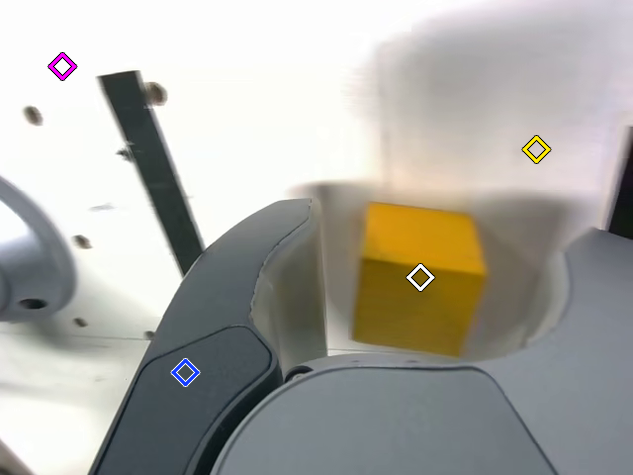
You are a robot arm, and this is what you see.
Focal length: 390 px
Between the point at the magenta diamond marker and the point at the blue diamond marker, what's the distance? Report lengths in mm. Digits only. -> 151
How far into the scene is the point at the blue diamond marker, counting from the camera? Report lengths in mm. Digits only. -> 67
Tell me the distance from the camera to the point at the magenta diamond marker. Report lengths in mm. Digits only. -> 156
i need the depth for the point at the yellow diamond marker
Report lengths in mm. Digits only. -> 135
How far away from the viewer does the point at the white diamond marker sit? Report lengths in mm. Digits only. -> 126
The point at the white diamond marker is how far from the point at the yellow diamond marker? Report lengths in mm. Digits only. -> 63
